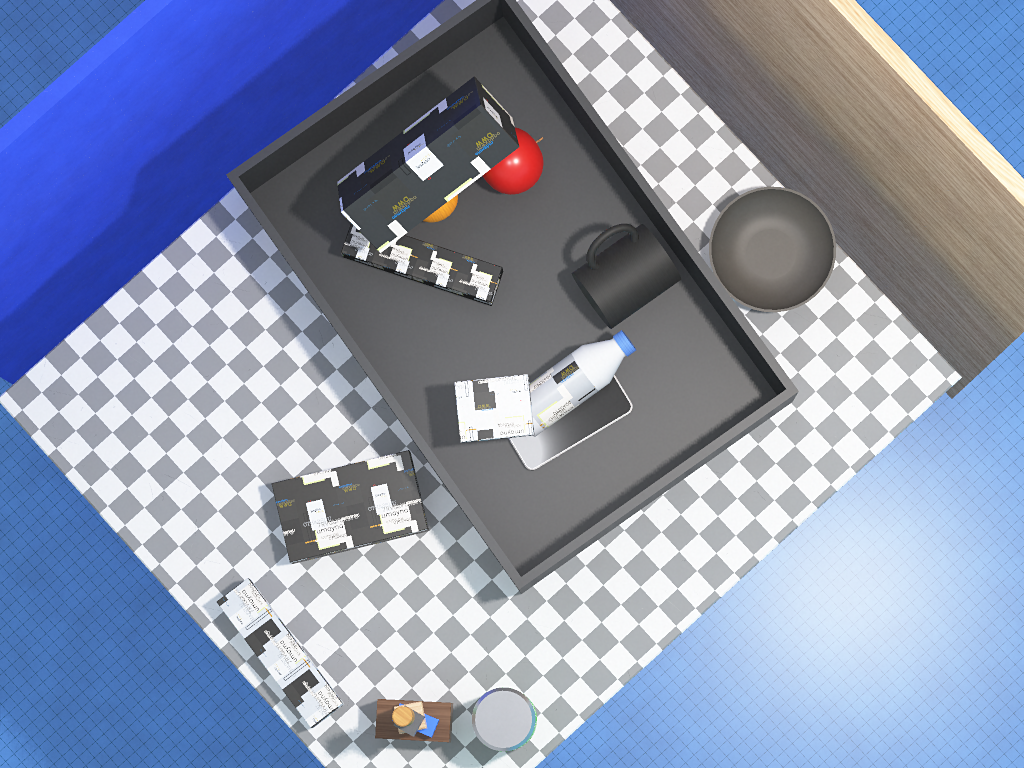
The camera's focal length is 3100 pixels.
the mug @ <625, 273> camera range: 3.68 m
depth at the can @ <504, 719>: 3.60 m
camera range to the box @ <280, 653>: 3.68 m
